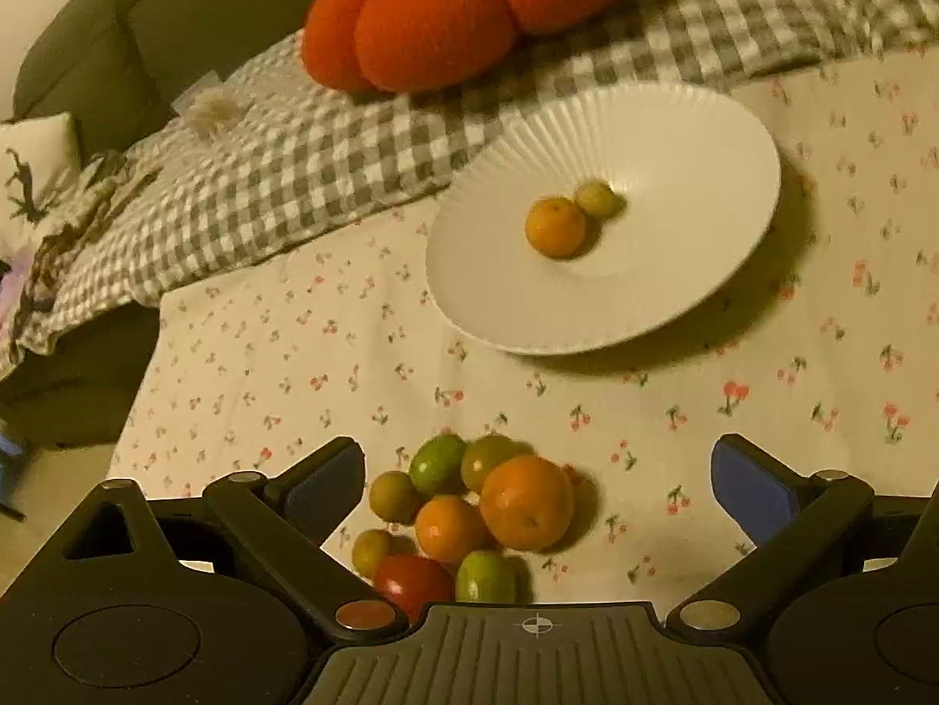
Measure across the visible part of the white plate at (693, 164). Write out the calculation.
Actual span ≈ 20.9 cm
Edge pixels: (427, 279), (777, 154)
Apparent span = sqrt((777 - 427)^2 + (279 - 154)^2) = 372 px
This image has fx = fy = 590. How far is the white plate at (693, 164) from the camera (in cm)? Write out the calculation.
Distance from the camera = focal length * actual span / apparent span = 590 * 20.9 / 372 = 33.1 cm
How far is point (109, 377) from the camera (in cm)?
75.1
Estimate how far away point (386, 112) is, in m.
0.470
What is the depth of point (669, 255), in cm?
31.7
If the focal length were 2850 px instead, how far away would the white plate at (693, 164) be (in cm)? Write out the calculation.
Distance from the camera = focal length * actual span / apparent span = 2850 * 20.9 / 372 = 160.1 cm
